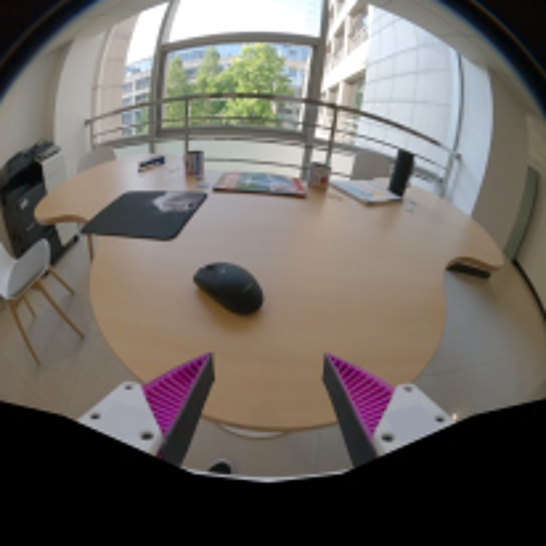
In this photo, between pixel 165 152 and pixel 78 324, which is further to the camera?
pixel 165 152

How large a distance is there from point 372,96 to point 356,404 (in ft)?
7.50

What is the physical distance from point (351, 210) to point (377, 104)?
1737 millimetres

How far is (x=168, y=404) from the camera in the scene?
0.282 feet

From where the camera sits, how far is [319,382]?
23.8 cm

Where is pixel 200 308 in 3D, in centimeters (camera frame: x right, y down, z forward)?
(-9.9, 4.9, 30.3)

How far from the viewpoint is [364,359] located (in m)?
0.27

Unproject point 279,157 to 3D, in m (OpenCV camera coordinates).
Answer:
(0.064, -1.046, 1.925)

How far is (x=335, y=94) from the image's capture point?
1493 millimetres

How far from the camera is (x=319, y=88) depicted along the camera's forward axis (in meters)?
1.44

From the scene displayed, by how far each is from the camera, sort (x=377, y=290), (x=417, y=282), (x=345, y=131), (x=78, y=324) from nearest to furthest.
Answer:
(x=377, y=290), (x=417, y=282), (x=78, y=324), (x=345, y=131)

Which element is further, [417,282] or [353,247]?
[353,247]

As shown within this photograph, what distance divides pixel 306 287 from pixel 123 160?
51.18 inches

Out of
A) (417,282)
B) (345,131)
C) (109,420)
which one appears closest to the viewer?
(109,420)

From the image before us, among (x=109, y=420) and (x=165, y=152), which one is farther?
(x=165, y=152)

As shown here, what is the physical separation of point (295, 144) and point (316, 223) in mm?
1639

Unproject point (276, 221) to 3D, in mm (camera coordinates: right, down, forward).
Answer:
(9, -117, 516)

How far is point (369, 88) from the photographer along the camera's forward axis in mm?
1410

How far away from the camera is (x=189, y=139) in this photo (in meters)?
1.80

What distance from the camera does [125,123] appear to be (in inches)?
65.71

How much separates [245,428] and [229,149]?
2.16m

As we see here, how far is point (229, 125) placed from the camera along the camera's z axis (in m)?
1.75

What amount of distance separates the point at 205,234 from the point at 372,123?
197.4 centimetres
